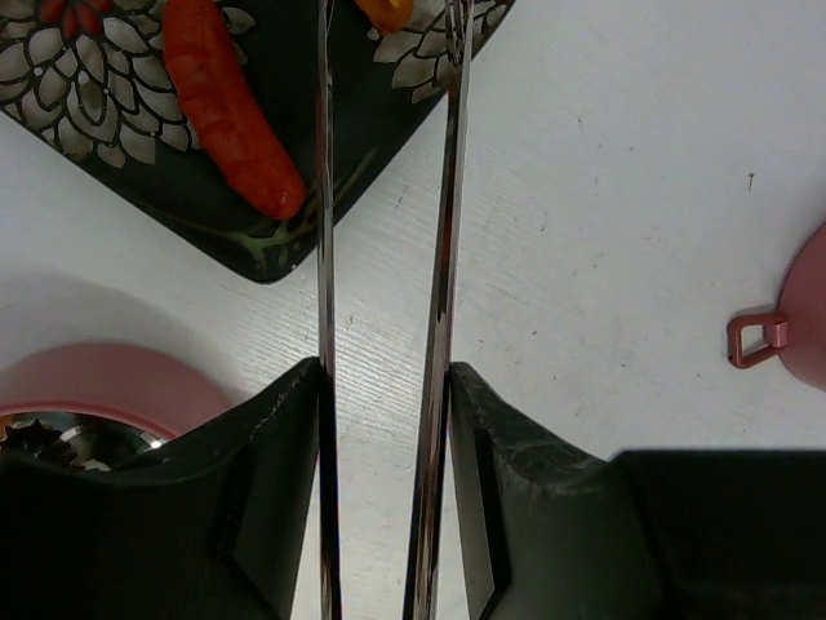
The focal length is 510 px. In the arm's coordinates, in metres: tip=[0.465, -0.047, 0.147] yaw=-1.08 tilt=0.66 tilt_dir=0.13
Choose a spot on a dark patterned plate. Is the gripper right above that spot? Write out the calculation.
Dark patterned plate: pixel (84, 80)
Where the gripper would land: (331, 284)
Offset right in the image ~ -0.100 m
Offset up in the image ~ 0.094 m
Image right, in the arm's axes = (cos(yaw), sin(yaw)) = (cos(-1.08), sin(-1.08)) = (0.471, -0.882)
Image up, in the arm's axes = (-sin(yaw), cos(yaw)) = (0.882, 0.471)
Move = offset right * image right + offset up * image up = -0.100 * (0.471, -0.882) + 0.094 * (0.882, 0.471) = (0.036, 0.132) m
Target = tip + move = (0.465, -0.047) + (0.036, 0.132) = (0.501, 0.085) m
Length of the move = sqrt(0.036**2 + 0.132**2) = 0.137 m
Lined up (within 0.02 m)? 0.137 >= 0.02, so no
